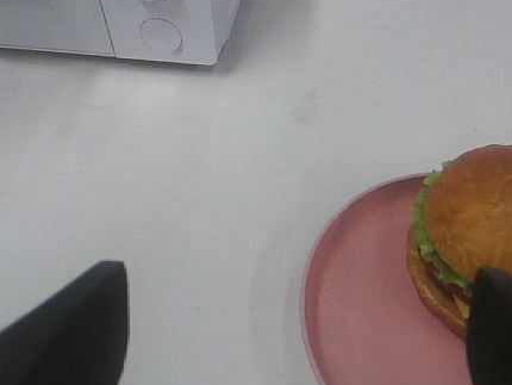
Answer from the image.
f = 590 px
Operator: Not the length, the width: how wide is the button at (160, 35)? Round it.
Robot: 0.04 m
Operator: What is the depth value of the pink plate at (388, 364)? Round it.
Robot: 0.36 m
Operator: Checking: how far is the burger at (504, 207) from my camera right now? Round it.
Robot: 0.32 m
